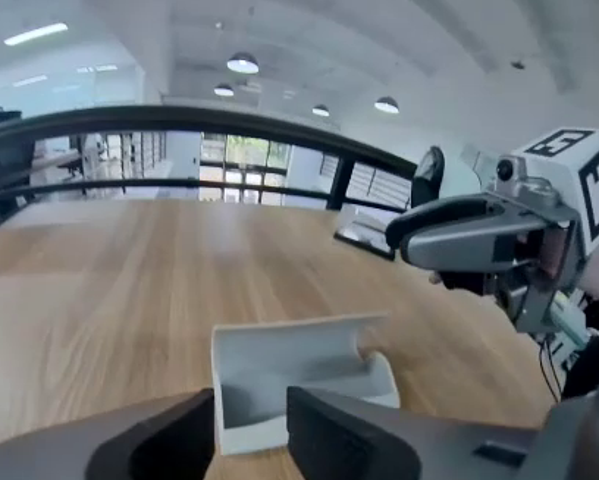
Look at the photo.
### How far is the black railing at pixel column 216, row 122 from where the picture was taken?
About 64.4 cm.

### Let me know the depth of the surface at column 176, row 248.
34.1 cm or so.

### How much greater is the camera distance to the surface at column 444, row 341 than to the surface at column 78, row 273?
Just about 8.8 cm.

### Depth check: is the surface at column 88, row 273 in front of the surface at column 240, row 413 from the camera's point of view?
No

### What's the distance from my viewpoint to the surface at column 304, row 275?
About 36.9 cm from the camera.

